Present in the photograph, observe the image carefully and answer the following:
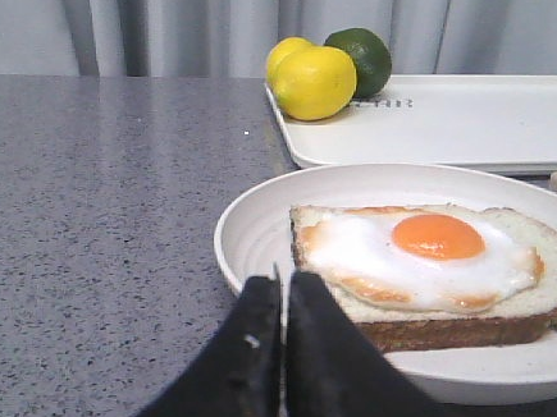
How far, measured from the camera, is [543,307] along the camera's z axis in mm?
264

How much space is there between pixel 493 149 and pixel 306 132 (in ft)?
0.487

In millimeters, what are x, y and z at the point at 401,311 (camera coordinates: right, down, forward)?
(49, 41, 257)

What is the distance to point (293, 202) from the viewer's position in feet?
1.172

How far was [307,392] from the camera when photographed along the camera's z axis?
0.286ft

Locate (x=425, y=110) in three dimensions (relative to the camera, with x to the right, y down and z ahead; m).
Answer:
(0.138, -0.092, 0.586)

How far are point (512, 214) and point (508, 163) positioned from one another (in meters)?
0.112

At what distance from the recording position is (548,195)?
34.5cm

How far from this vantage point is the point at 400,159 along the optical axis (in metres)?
0.469

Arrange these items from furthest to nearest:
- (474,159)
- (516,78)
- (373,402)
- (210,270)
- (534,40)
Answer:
1. (534,40)
2. (516,78)
3. (474,159)
4. (210,270)
5. (373,402)

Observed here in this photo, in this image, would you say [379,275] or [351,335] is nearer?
[351,335]

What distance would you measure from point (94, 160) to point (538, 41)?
1.833 ft

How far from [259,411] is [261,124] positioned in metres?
0.478

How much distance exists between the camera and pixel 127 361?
0.253m

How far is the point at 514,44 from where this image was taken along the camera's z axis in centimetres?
74.9

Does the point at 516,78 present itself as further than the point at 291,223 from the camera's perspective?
Yes

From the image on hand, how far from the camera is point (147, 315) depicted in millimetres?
280

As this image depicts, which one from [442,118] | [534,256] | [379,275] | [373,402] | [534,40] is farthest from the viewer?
[534,40]

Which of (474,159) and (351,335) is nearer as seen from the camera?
(351,335)

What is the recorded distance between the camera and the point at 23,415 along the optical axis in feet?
0.741

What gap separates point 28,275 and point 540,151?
1.251 ft

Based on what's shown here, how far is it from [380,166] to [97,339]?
0.646ft

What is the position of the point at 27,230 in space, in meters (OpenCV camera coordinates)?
(-0.138, 0.012, 0.351)
